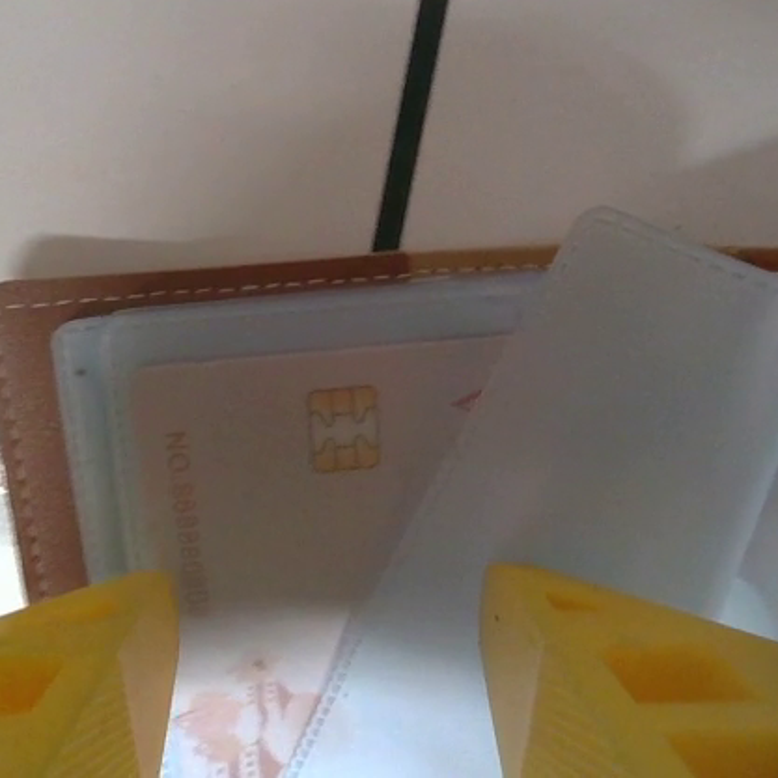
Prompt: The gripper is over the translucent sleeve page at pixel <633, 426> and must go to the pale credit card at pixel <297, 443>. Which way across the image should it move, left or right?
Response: Left.

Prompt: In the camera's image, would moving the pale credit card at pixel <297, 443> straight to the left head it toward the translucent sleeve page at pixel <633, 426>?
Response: No.

